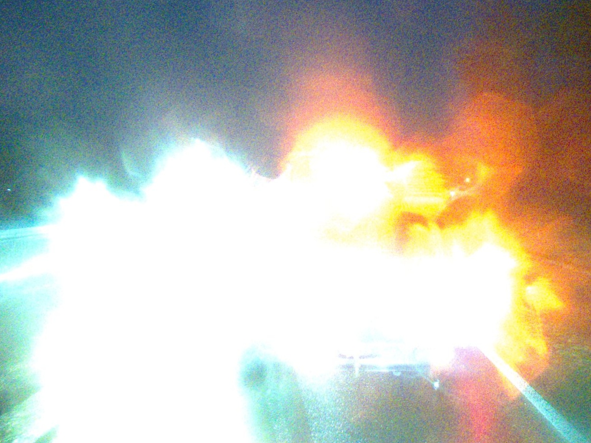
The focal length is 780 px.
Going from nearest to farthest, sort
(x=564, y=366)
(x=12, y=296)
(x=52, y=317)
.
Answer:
(x=564, y=366) < (x=52, y=317) < (x=12, y=296)

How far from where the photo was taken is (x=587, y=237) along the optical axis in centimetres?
2253

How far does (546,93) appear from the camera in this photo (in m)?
34.1

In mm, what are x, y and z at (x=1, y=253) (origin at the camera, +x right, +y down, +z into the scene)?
(-6194, 637, 17117)

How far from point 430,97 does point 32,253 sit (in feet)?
46.5

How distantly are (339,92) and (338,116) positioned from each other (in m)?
0.16

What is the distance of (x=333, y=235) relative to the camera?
526 cm

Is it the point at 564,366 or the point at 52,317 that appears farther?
the point at 52,317

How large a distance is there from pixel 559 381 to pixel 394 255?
8.37 ft

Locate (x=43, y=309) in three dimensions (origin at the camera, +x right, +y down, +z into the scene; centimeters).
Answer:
(-324, 108, 1045)

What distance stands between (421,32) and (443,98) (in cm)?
45

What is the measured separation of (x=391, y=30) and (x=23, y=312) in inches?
266

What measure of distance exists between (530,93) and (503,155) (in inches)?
155

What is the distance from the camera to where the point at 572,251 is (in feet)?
71.4

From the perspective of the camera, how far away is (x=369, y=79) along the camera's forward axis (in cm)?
513

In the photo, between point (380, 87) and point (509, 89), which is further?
point (509, 89)

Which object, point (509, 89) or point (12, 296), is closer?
point (12, 296)

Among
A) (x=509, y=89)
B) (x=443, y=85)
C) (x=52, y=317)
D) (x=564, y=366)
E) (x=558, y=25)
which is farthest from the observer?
(x=509, y=89)

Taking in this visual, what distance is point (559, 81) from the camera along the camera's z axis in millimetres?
29683

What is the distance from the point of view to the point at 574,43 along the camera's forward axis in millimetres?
24376

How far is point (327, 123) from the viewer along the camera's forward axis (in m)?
5.26

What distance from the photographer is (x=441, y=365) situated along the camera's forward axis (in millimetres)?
5194

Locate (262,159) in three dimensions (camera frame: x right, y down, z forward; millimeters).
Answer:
(-217, -399, 5254)
